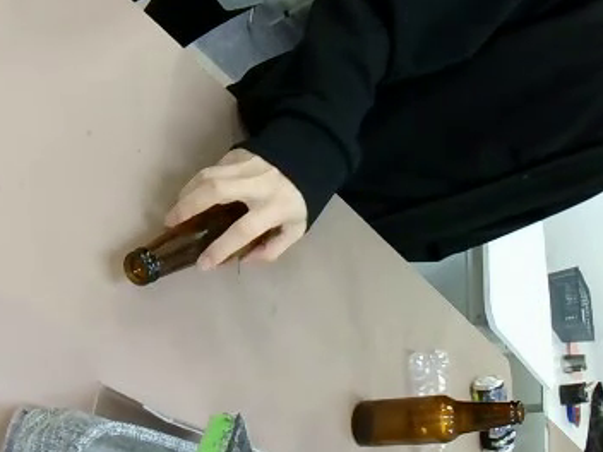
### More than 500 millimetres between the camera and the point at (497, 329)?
yep

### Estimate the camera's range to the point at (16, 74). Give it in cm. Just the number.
40.4

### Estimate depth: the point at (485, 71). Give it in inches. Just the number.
25.8

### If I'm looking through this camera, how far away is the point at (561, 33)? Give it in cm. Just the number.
61.8

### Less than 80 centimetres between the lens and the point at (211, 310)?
yep

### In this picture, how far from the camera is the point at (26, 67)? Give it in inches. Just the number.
16.3

